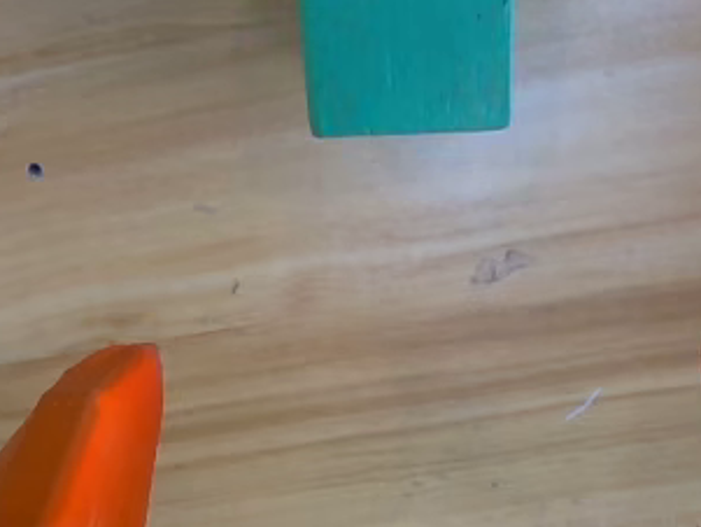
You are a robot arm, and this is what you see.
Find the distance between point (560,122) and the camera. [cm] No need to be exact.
~22 centimeters
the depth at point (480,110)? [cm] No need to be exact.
~18 centimeters
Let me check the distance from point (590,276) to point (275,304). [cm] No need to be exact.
~9 centimeters
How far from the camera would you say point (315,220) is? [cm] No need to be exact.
~24 centimeters
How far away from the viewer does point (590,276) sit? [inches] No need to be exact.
~10 inches
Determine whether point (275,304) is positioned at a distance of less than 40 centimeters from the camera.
yes
